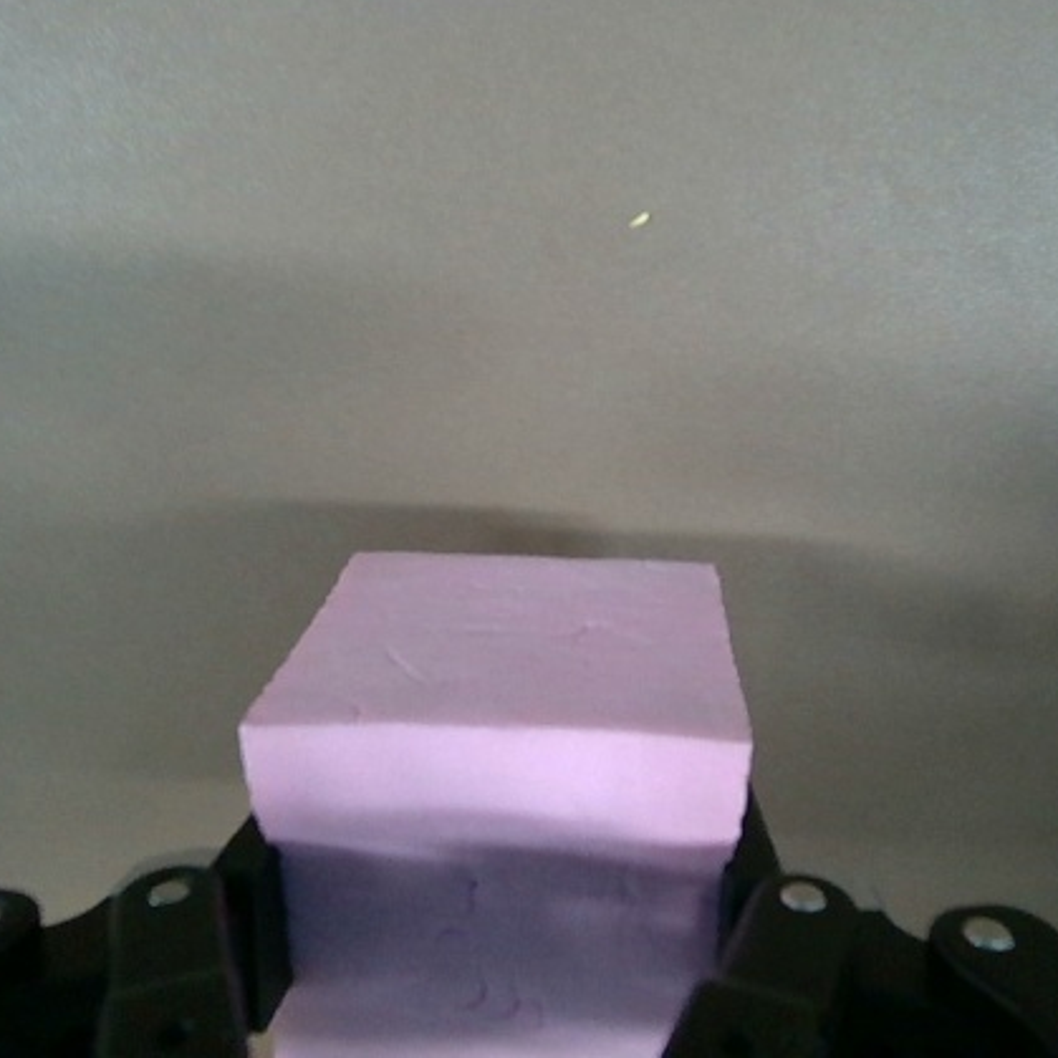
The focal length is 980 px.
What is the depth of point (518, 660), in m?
0.137
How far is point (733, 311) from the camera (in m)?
0.217
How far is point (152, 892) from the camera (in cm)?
11.4
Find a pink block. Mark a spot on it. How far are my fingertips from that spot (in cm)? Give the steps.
Where the fingertips would meet: at (517, 832), depth ~ 16.4 cm
Pink block: at (496, 748), depth ~ 12.1 cm
Ahead = object depth - fingertip depth = 12.1 - 16.4 = -4.3 cm
Right of the fingertips ~ 0.0 cm
Down from the fingertips ~ -2.7 cm
Total distance = sqrt(ahead**2 + right**2 + down**2) = sqrt((-4.3)**2 + 0.0**2 + (-2.7)**2) = 5.1 cm
